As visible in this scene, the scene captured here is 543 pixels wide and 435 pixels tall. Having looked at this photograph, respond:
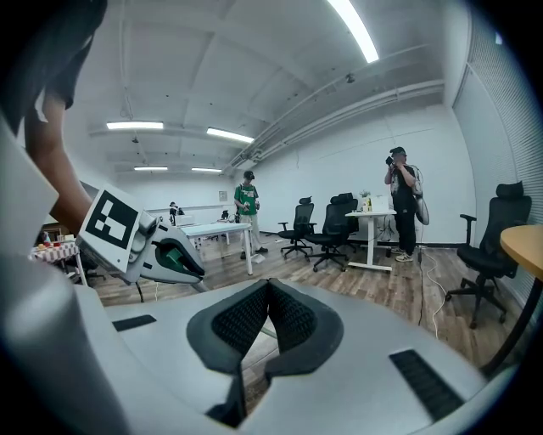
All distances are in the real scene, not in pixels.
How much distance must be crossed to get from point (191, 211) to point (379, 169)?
22.038 feet

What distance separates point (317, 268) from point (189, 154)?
18.473 feet

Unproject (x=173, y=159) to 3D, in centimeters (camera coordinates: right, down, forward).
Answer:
(-387.5, -228.1, 418.7)

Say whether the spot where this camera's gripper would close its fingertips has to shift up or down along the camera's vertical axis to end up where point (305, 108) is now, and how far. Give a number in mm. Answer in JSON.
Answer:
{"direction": "up", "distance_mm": 2666}

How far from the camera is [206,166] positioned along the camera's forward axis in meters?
5.17

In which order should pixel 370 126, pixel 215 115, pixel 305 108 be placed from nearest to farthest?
pixel 370 126
pixel 305 108
pixel 215 115

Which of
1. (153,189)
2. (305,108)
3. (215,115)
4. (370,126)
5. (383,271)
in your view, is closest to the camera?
(383,271)

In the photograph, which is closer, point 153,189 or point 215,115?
point 215,115

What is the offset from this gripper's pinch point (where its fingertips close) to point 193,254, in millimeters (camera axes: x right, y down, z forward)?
(-129, 16, 98)

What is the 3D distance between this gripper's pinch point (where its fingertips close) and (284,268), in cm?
196.0

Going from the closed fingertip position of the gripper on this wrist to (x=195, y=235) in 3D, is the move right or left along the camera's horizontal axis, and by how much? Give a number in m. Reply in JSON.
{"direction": "left", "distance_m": 0.821}

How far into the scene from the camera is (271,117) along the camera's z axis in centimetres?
319.5

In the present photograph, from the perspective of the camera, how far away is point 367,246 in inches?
85.06

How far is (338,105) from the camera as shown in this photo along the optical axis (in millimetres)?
2307

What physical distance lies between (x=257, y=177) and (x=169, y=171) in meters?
3.87

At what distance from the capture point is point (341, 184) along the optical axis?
8.812 ft

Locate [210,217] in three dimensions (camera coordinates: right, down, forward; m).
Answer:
(-2.855, 0.097, 5.871)

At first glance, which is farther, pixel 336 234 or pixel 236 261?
pixel 236 261

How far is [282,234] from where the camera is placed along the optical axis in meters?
2.48

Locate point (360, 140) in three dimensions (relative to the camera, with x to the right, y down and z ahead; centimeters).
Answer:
(197.6, -164.6, 221.1)

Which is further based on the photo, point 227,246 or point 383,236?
point 227,246

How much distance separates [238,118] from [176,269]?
4.17m

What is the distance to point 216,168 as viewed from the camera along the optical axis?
497.8 cm

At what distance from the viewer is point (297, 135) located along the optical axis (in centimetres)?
289.6

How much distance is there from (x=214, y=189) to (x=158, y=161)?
2796 millimetres

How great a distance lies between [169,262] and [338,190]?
3.21m

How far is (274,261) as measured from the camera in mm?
2210
